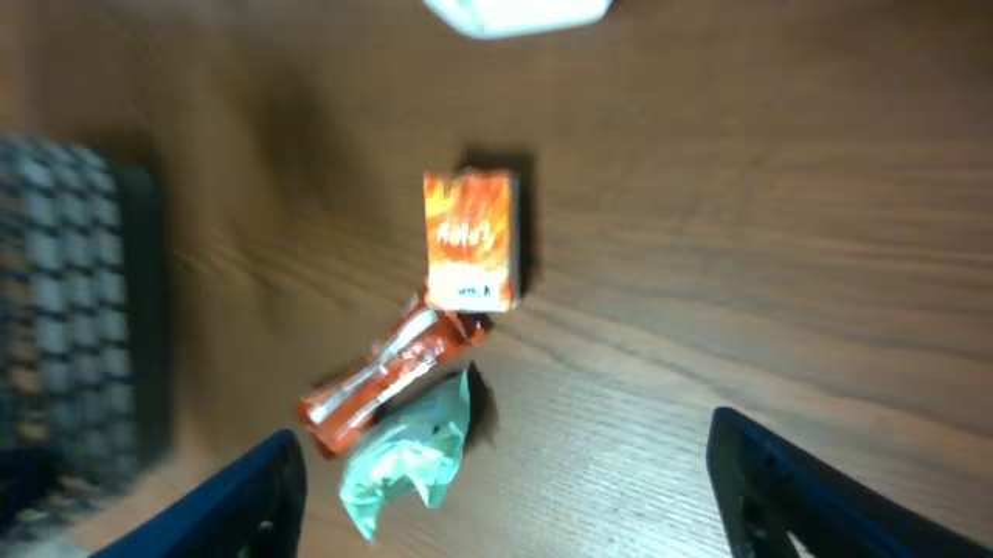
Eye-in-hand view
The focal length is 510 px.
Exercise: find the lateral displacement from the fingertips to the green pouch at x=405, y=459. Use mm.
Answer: left 51 mm
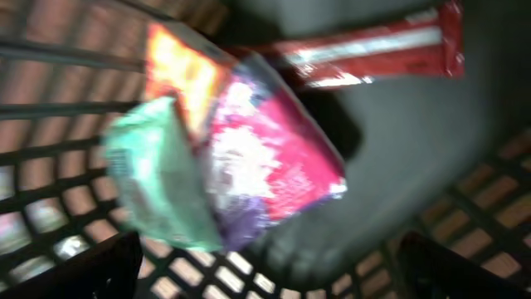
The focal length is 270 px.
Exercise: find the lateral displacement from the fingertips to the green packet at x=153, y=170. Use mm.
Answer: left 74 mm
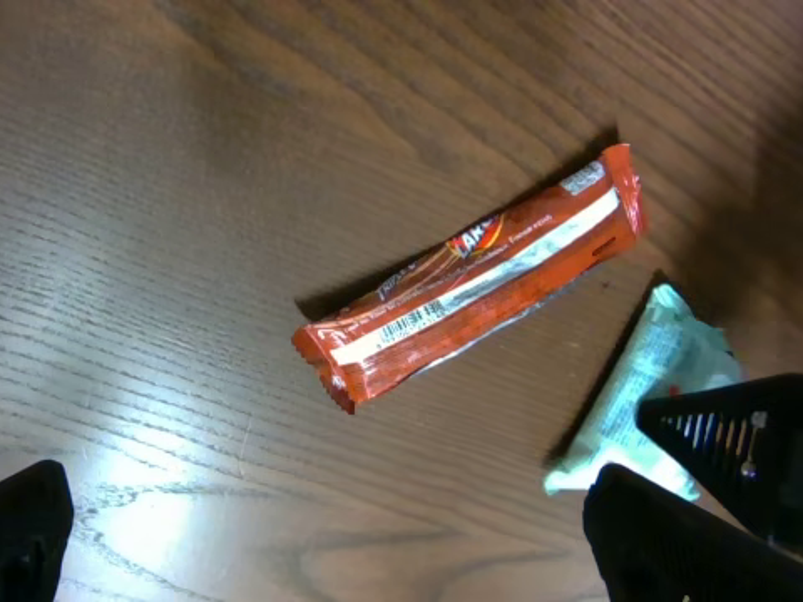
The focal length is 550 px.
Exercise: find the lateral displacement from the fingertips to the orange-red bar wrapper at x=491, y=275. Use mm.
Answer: right 75 mm
